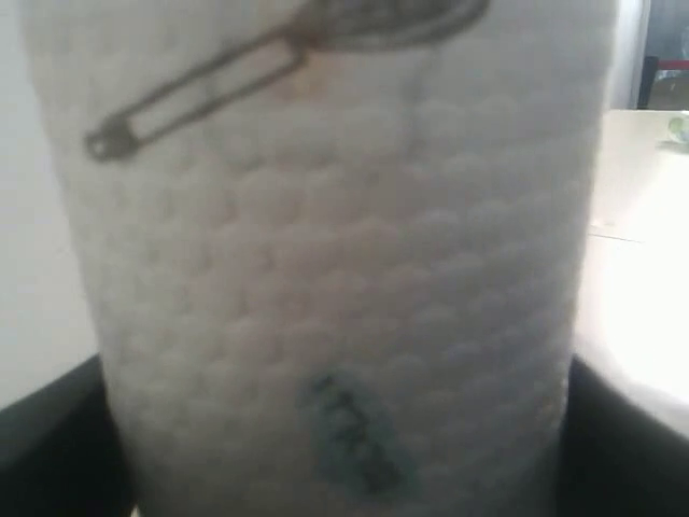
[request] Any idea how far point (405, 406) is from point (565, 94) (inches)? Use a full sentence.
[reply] distance from point (405, 406) to point (565, 94) is roughly 1.6 in
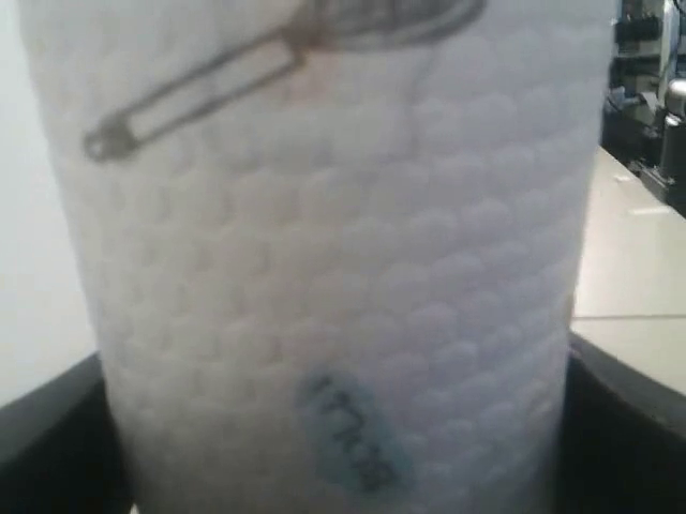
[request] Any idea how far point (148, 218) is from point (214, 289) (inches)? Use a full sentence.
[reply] distance from point (148, 218) to point (214, 289) is roughly 0.4 in
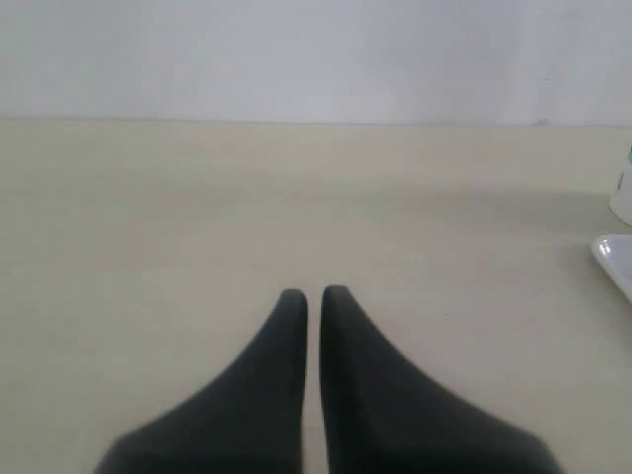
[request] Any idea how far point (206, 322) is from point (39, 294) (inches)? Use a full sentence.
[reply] distance from point (206, 322) to point (39, 294) is roughly 5.3 in
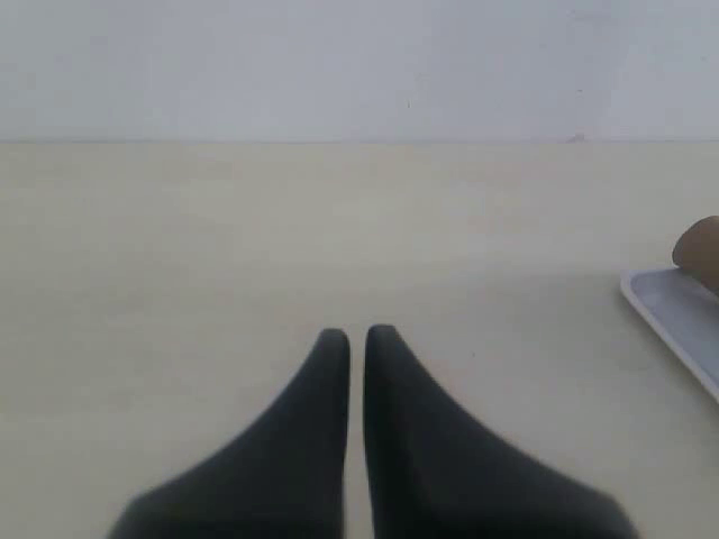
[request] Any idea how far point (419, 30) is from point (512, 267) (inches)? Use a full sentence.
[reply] distance from point (419, 30) to point (512, 267) is roughly 11.5 in
